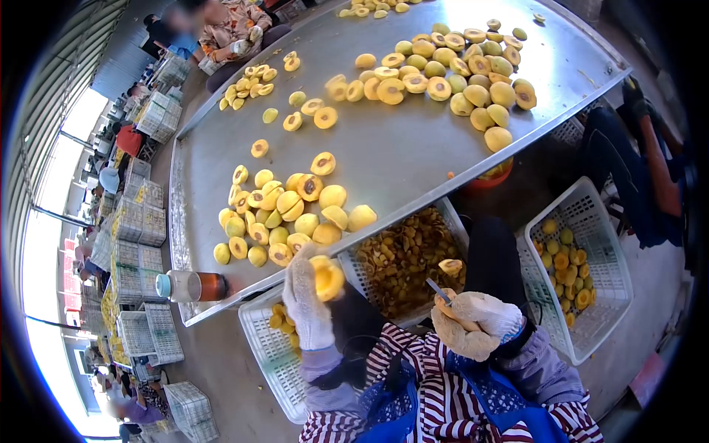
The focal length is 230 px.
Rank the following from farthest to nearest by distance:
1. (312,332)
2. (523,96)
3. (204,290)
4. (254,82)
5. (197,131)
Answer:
(197,131), (254,82), (204,290), (523,96), (312,332)

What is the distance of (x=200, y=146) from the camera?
0.883 m

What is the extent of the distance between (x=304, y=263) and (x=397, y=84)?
19.91 inches

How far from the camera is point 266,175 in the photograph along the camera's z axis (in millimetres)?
649

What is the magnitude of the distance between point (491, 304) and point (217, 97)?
4.571ft

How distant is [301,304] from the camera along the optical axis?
0.962 feet

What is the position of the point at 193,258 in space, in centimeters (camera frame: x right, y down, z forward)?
(-66.6, 16.9, 76.6)

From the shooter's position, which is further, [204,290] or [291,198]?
[204,290]

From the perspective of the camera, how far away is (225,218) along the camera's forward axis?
2.087 feet

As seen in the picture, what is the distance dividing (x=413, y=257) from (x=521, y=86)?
0.645m

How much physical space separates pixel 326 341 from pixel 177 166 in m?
1.239

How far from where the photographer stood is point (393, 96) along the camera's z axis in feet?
1.768

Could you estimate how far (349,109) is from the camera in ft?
2.023

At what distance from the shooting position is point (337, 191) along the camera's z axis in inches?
21.17

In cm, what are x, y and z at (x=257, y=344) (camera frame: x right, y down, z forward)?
(-37.1, 48.9, 72.7)

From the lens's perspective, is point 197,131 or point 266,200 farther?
point 197,131

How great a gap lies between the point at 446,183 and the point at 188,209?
3.327ft

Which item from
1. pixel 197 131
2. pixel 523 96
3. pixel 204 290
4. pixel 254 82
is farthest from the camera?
pixel 197 131

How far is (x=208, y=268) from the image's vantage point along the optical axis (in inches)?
27.70

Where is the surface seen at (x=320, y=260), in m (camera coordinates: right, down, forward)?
(-0.050, 0.064, 0.334)

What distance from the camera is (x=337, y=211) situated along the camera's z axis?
19.85 inches

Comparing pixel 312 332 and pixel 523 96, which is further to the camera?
pixel 523 96

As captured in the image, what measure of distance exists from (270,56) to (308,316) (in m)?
1.185
